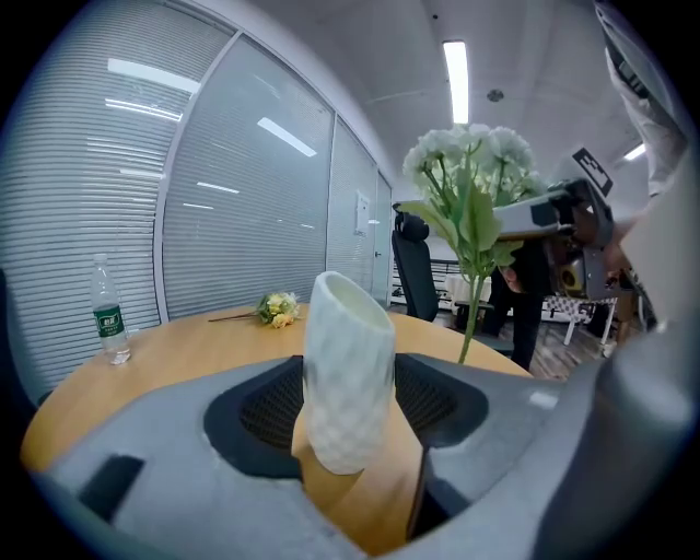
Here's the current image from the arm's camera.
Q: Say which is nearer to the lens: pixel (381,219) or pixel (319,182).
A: Looks like pixel (319,182).
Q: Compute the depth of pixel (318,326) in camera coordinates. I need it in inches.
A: 3 inches.
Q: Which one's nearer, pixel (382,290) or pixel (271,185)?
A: That would be pixel (271,185).
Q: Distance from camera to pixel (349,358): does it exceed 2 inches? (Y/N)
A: Y
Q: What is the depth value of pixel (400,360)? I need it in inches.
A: I'd say 4 inches.
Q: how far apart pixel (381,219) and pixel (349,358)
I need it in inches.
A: Close to 104 inches.
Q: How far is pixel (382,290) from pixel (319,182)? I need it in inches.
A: About 82 inches.
